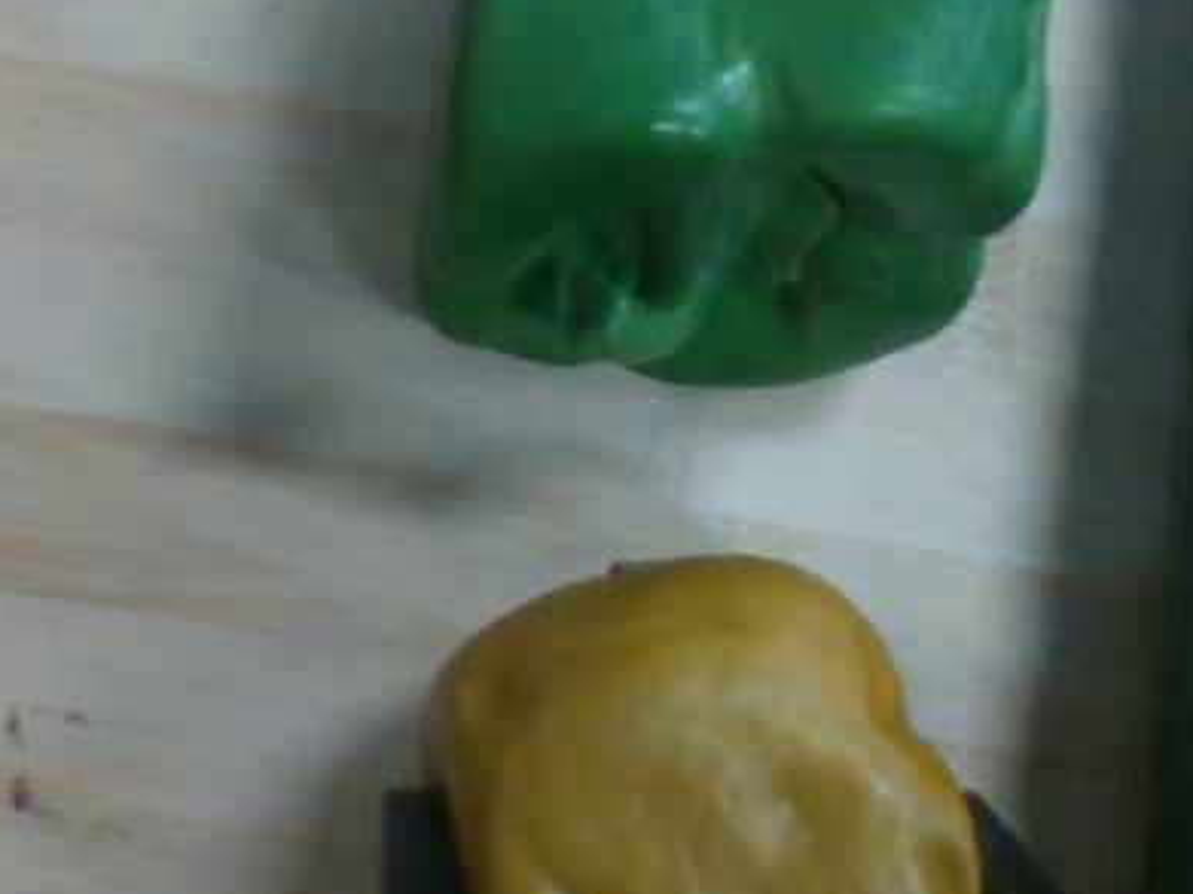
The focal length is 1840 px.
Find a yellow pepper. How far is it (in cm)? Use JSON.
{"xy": [718, 846], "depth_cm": 15.1}
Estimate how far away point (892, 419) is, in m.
0.230
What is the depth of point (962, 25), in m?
0.174
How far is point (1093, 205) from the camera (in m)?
0.237
